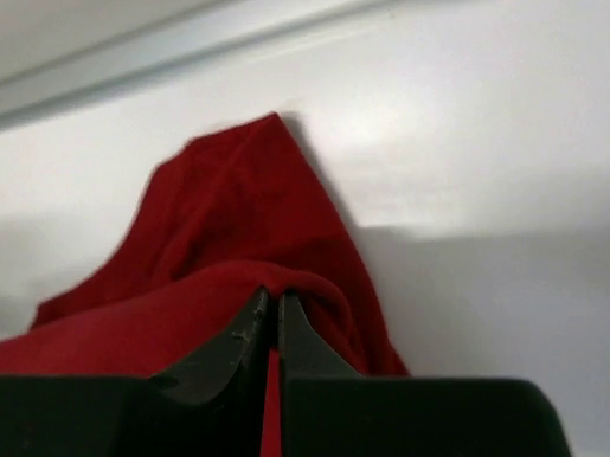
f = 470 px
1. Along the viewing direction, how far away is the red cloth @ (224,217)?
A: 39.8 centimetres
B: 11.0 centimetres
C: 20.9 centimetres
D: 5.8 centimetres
C
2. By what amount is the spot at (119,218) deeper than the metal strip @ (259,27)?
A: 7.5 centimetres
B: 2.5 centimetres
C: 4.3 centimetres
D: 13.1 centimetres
C
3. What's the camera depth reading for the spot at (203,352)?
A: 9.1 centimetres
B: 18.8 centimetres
A
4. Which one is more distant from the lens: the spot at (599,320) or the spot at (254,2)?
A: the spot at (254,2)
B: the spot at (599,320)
A
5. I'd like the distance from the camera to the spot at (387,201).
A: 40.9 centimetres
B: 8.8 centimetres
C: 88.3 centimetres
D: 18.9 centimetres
D
